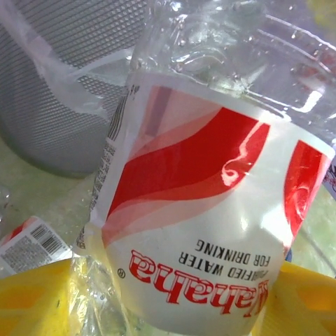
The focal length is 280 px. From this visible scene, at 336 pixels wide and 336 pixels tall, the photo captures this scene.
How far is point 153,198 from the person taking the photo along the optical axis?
0.06 metres

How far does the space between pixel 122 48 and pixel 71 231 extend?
0.23 m

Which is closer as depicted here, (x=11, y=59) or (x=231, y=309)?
(x=231, y=309)

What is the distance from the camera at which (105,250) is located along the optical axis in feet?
0.21

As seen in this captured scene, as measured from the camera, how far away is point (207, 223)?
0.06 metres

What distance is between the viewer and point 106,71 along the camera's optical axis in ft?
0.61

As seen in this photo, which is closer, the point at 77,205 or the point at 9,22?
the point at 9,22

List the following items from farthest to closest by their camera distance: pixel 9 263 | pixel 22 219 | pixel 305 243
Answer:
1. pixel 305 243
2. pixel 22 219
3. pixel 9 263

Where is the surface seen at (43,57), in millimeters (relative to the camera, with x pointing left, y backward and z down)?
(83, -180, -73)

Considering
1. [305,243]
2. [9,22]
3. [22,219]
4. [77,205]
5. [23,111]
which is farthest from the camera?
[305,243]

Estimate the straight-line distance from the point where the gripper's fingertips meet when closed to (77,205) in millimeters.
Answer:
268

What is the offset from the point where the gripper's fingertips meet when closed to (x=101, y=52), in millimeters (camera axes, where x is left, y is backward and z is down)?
(42, -81, -105)

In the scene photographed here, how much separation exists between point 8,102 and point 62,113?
0.07m

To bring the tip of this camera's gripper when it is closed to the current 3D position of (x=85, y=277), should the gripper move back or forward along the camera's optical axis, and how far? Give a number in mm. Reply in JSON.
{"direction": "back", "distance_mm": 22}

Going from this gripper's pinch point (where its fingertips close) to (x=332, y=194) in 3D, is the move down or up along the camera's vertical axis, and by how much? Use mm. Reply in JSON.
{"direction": "down", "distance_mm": 36}

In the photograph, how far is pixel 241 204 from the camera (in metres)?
0.06

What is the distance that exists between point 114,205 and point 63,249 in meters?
0.21

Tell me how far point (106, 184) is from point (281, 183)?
0.129ft

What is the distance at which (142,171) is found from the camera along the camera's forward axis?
6.0cm

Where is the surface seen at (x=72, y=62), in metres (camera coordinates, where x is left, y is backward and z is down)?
(0.064, -0.182, -0.071)

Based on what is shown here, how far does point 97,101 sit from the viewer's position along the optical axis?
0.698 feet

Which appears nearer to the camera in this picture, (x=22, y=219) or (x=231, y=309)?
(x=231, y=309)

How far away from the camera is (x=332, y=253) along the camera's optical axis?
21.04 inches

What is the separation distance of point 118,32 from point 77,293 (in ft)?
0.49

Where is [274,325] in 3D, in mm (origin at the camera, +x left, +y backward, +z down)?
(-26, -67, 38)

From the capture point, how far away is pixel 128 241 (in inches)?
2.42

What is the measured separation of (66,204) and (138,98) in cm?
30.1
